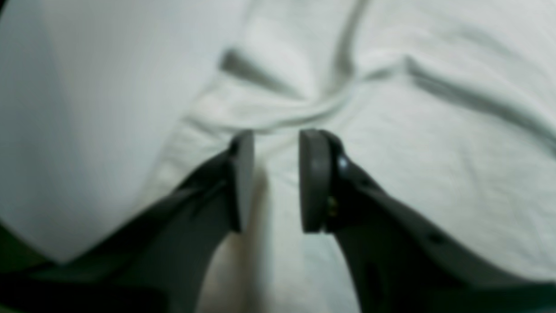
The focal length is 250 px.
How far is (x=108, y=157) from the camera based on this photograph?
0.176 metres

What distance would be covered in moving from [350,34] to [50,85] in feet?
0.704

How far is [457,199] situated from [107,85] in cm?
26.1

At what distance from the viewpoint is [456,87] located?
0.167m

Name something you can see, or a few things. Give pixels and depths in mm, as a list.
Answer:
- wrinkled shirt [437,152]: 170 mm

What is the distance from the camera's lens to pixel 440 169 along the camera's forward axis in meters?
0.171

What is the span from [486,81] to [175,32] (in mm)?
218

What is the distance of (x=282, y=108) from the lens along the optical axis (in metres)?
0.171

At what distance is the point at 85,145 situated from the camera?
6.93 inches

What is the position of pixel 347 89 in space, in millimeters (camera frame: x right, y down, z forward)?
(48, -46, 169)

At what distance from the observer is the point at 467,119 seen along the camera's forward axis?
16.9cm

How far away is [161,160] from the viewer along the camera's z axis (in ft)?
0.575

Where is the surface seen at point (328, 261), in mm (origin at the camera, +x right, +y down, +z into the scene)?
(37, 77, 178)

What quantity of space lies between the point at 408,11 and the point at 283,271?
201 mm

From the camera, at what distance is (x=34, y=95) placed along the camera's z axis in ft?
0.574
